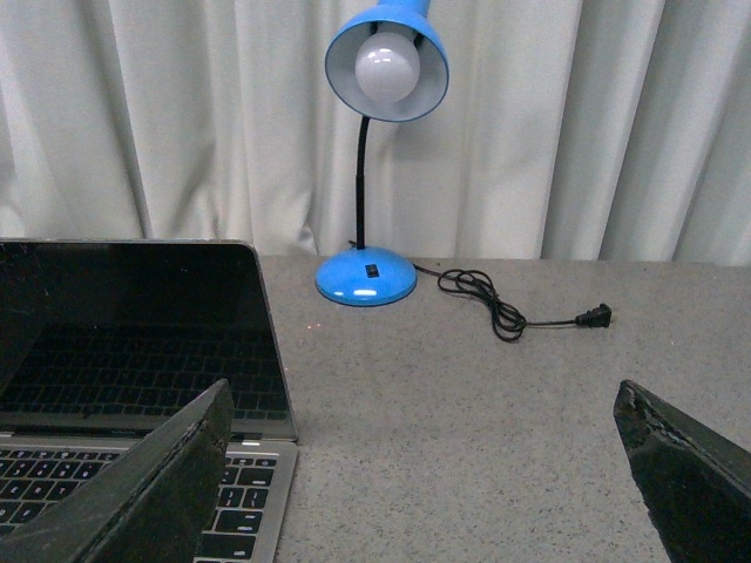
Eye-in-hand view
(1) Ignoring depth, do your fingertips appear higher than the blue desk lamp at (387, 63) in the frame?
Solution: no
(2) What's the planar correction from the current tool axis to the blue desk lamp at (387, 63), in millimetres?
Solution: right 1, up 35
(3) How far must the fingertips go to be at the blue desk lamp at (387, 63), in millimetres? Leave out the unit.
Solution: 378
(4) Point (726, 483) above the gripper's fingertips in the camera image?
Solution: no
